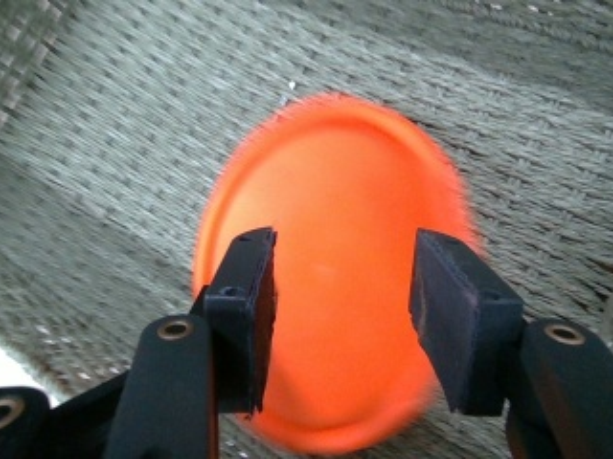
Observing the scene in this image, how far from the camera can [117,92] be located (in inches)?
10.76

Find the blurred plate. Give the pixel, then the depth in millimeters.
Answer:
(328, 152), 212 millimeters

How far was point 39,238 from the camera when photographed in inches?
10.59

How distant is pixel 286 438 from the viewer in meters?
0.187

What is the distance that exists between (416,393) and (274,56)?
0.647 feet

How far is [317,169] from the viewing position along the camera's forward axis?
0.213 meters

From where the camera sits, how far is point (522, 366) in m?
0.067

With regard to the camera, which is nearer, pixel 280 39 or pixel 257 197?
pixel 257 197

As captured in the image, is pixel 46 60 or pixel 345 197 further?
pixel 46 60

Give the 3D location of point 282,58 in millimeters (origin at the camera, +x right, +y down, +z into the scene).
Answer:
(-14, -101, 244)

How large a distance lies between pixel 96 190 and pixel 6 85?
0.340 ft

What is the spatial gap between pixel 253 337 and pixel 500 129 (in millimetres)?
182

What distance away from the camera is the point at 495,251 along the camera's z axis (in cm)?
19.6

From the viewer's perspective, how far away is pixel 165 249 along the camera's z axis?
243mm

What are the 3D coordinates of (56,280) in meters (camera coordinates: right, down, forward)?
(-0.158, 0.032, 0.259)

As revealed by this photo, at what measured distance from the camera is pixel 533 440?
6.2 cm

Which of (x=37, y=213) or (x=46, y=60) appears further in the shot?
(x=46, y=60)
